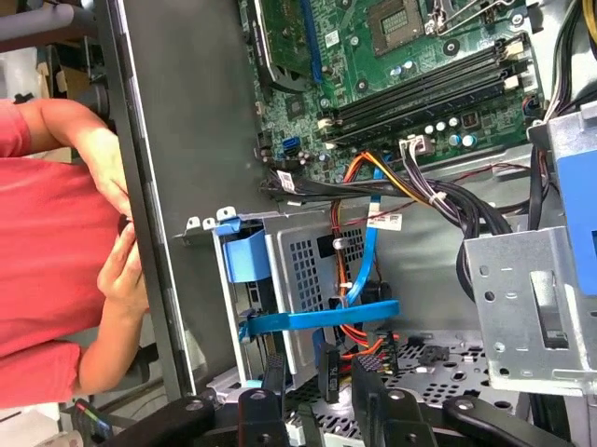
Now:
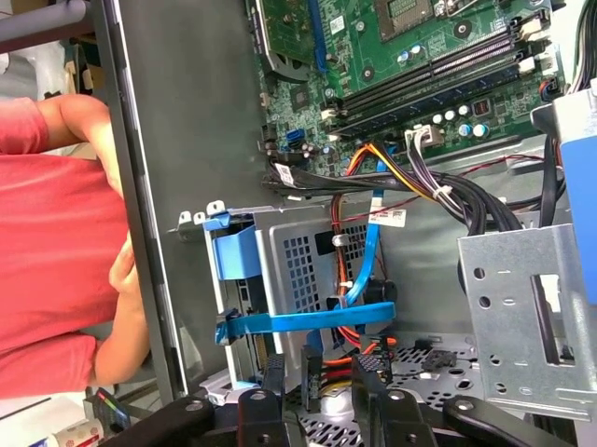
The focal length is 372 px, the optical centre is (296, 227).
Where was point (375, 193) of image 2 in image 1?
[373, 198]
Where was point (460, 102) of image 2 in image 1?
[450, 115]
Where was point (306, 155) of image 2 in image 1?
[302, 162]
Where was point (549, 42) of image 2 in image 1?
[530, 62]
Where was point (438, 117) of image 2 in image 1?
[430, 128]
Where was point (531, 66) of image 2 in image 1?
[515, 84]
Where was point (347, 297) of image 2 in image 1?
[348, 297]
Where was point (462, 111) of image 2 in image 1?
[452, 122]
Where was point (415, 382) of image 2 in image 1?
[412, 376]
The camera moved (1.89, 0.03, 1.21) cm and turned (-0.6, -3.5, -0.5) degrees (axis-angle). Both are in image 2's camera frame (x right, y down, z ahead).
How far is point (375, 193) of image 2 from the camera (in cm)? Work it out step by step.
Match in image 1: (373, 198)
Lens distortion: small
Corrected for the turn = (373, 198) rotated by (0.6, 3.5, 0.5) degrees = (397, 194)
Shift in x = 397 − 375 = 22 px
Pixels from centre = 397 − 296 = 101 px
Depth = (focal length × move right − pixels from centre × move ahead) / shift = (372 × 1.89 − 101 × 1.21) / 22 = (703.08 − 122.21) / 22 = 580.87 / 22 = 26.4 cm
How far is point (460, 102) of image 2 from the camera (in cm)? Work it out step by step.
Match in image 1: (450, 115)
Lens distortion: small
Corrected for the turn = (450, 115) rotated by (0.6, 3.5, 0.5) degrees = (479, 109)
Shift in x = 479 − 460 = 19 px
Pixels from centre = 479 − 296 = 183 px
Depth = (focal length × move right − pixels from centre × move ahead) / shift = (372 × 1.89 − 183 × 1.21) / 19 = (703.08 − 221.43) / 19 = 481.65 / 19 = 25.3 cm
